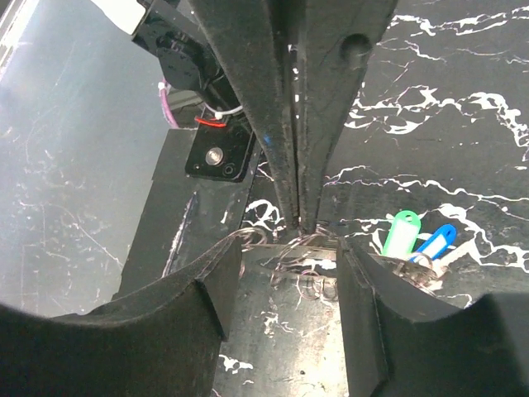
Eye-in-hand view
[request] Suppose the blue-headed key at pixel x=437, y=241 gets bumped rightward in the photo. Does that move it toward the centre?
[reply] No
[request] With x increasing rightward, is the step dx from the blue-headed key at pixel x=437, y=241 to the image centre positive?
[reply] No
